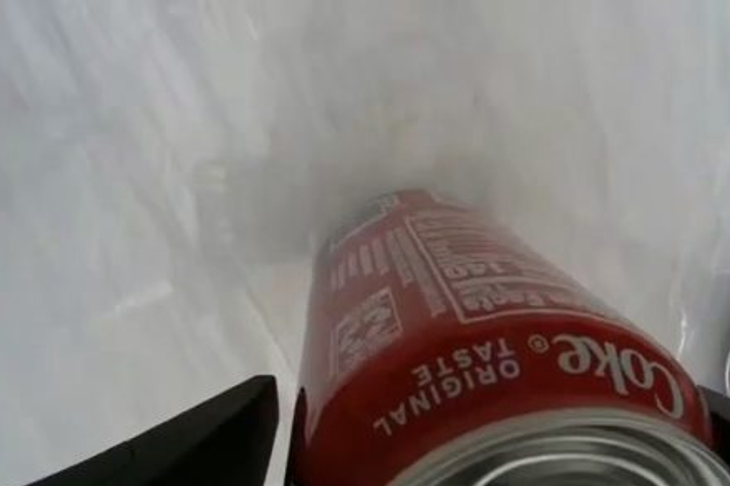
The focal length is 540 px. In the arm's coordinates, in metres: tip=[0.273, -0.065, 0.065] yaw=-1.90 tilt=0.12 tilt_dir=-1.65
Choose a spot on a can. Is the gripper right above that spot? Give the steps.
Can: pixel (506, 471)
Going straight down, the gripper lands at: (459, 397)
Error right in the image ≈ -0.003 m
Error up in the image ≈ 0.013 m (as if seen from straight overhead; perspective puts the point's pixel below the landing spot)
Image right, in the arm's axes = (cos(yaw), sin(yaw)) = (cos(-1.90), sin(-1.90)) = (-0.323, -0.946)
Image up, in the arm's axes = (-sin(yaw), cos(yaw)) = (0.946, -0.323)
Move = error right × image right + error up × image up = -0.003 × (-0.323, -0.946) + 0.013 × (0.946, -0.323) = (0.013, -0.001) m
New position = tip + move = (0.273, -0.065) + (0.013, -0.001) = (0.286, -0.066) m
Length of the move = √(0.013² + (-0.001)²) = 0.013 m
Lined up (within 0.02 m)? 0.013 < 0.02, so yes
